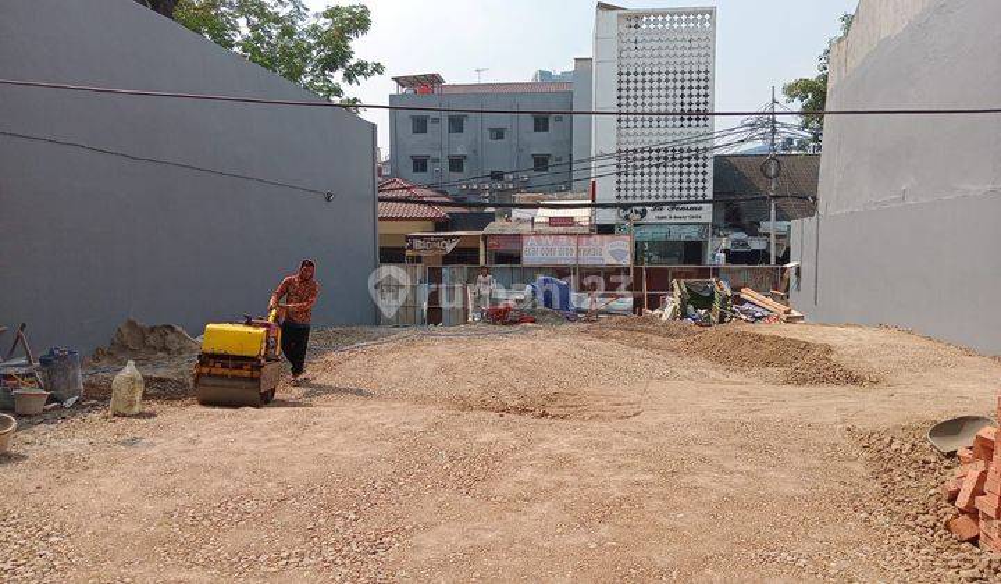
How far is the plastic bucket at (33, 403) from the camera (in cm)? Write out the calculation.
Endpoints: (12, 395), (49, 395)
Actual size ≈ 34.2 cm
Size in the image = 49 − 12 = 37 px
Focal length ≈ 750 px
Distance from the camera = focal length × actual size ÷ size in the image = 750 × 34.2 ÷ 37 = 693.2 cm
